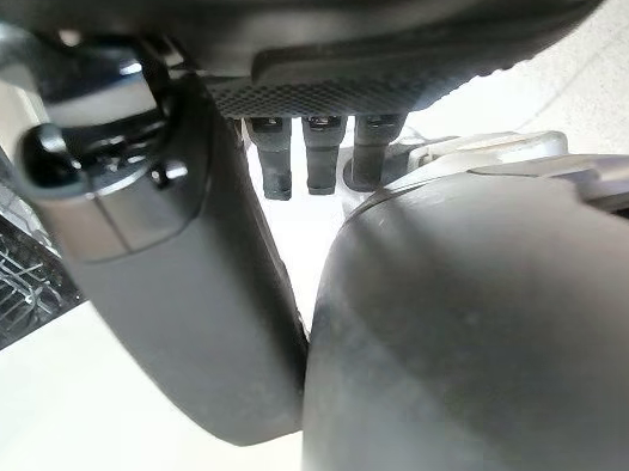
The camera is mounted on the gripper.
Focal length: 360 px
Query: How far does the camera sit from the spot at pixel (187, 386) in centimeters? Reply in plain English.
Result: The camera is 6.6 centimeters from the spot at pixel (187, 386).
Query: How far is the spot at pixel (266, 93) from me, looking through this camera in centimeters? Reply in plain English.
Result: About 7.0 centimeters.
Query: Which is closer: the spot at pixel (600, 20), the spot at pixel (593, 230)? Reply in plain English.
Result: Should be the spot at pixel (593, 230).
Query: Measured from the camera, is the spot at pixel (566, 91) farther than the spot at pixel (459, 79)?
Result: yes
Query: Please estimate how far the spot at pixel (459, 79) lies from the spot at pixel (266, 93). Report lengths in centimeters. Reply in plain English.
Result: About 3.4 centimeters.
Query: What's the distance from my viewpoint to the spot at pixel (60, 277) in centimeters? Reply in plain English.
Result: Maybe 60.4 centimeters.
